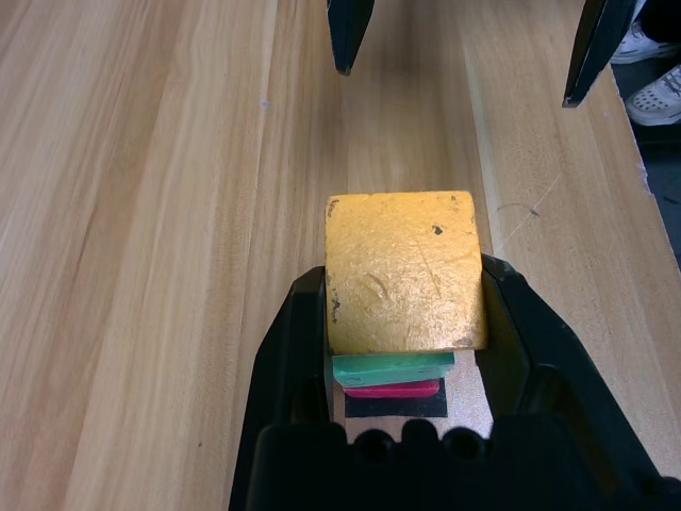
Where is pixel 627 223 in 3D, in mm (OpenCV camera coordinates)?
(155, -18, 226)

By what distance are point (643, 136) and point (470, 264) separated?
1218 millimetres

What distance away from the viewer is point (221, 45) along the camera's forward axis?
1.041ft

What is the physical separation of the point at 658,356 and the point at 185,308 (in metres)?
0.24

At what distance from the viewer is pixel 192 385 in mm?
219

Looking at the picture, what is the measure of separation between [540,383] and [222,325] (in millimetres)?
184

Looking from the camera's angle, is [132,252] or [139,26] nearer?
[132,252]

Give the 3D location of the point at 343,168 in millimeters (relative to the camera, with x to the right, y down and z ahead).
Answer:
(1, -54, 261)

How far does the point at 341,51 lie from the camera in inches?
5.62

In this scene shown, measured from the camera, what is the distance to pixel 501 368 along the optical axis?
0.09m

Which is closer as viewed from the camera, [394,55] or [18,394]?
[18,394]

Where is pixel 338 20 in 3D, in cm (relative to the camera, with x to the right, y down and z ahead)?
(-0.1, -7.8, 13.9)

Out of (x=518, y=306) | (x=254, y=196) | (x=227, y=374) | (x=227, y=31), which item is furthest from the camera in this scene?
(x=227, y=31)

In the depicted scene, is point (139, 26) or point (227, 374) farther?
point (139, 26)

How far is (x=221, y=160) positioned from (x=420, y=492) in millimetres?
256

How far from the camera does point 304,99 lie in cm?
28.7

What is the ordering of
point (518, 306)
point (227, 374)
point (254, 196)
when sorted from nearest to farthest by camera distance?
1. point (518, 306)
2. point (227, 374)
3. point (254, 196)

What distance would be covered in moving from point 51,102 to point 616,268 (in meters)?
0.40

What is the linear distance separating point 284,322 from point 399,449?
0.144 ft

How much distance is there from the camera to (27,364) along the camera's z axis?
0.23 m

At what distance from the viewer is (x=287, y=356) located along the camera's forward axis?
8.6cm

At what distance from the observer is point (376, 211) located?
10.6 cm

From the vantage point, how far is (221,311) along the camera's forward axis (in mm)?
233
